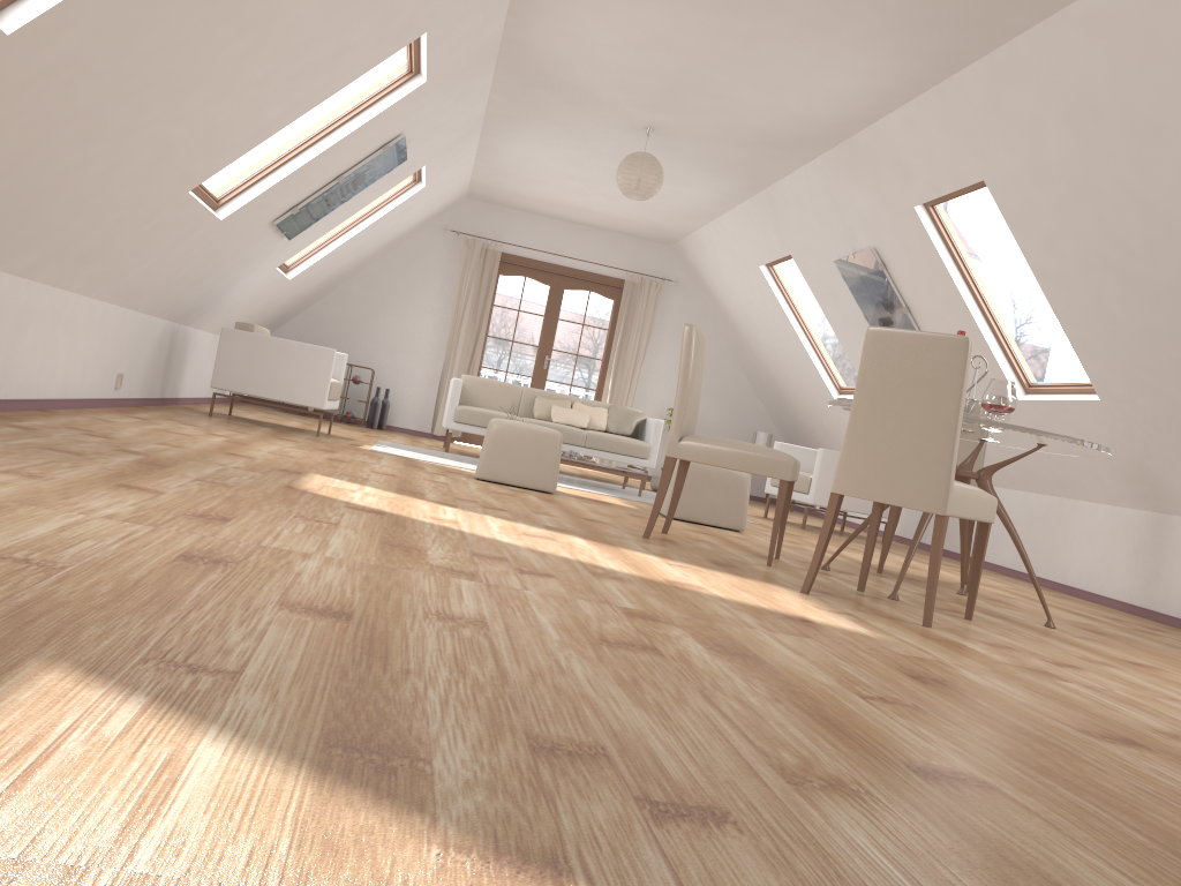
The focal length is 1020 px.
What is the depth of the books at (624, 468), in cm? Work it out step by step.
Opposite edges: (605, 465), (642, 469)
Actual span ≈ 29.3 cm
Span in pixels = √((642 − 605)² + (469 − 465)²) = 37 px
Distance = focal length × actual span / span in pixels = 1020 × 29.3 / 37 = 807.7 cm
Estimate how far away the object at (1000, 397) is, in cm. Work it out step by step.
Opposite edges: (998, 379), (998, 421)
Actual span ≈ 16.9 cm
Span in pixels = 421 − 379 = 42 px
Distance = focal length × actual span / span in pixels = 1020 × 16.9 / 42 = 410.4 cm
